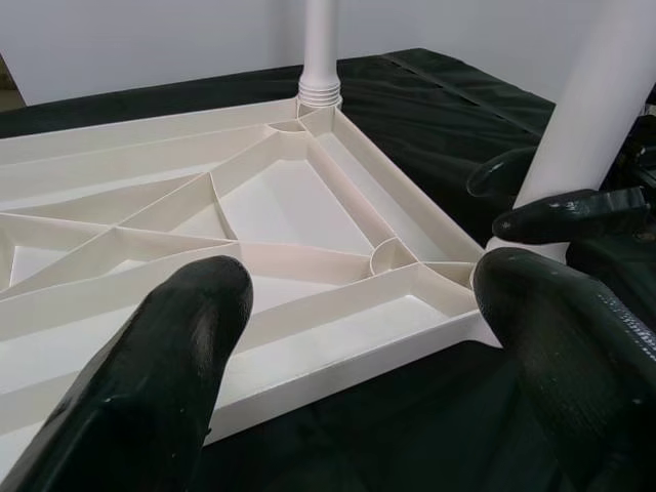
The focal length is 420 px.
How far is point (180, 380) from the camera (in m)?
0.064
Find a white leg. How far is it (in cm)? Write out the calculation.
Pixel: (613, 72)
Endpoints: (563, 93), (630, 126)
Size in the image = √((630 − 563)² + (126 − 93)²) = 75 px
Real size ≈ 3.3 cm
Distance from the camera = focal length × real size / size in the image = 420 × 3.3 / 75 = 18.5 cm
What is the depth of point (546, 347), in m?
0.075
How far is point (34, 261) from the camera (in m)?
0.257
